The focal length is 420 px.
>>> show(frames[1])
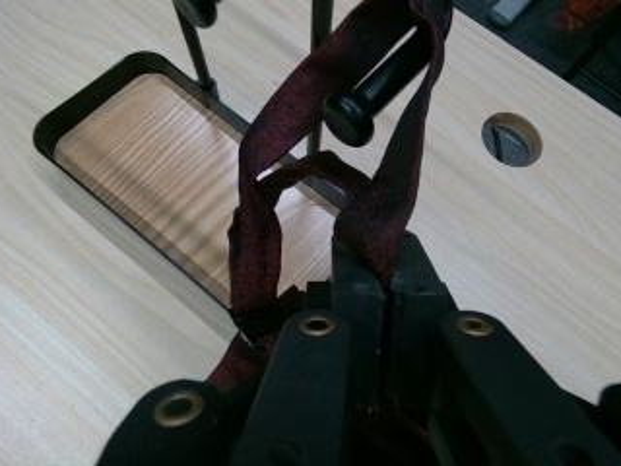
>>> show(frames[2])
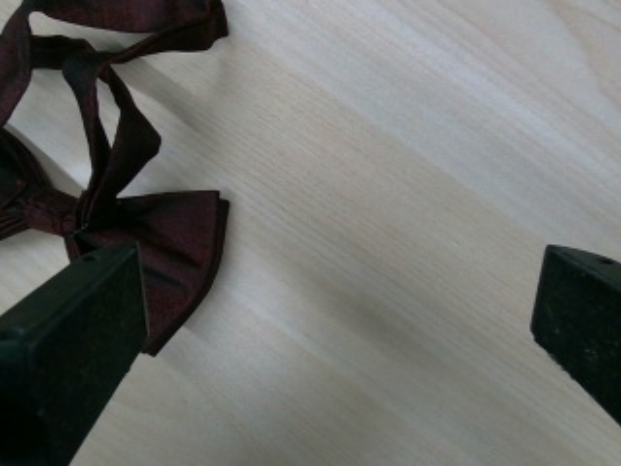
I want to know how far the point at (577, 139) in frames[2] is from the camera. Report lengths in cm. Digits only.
14.9

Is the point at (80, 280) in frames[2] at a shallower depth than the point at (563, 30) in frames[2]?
Yes.

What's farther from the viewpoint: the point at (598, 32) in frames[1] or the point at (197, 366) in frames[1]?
point at (598, 32) in frames[1]

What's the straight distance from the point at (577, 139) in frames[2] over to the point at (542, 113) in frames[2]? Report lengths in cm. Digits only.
1.5

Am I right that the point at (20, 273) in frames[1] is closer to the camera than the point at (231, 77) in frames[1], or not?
Yes.

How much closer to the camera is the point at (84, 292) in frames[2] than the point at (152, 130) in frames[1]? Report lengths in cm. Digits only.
22.3

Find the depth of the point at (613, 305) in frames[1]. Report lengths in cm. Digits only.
27.7

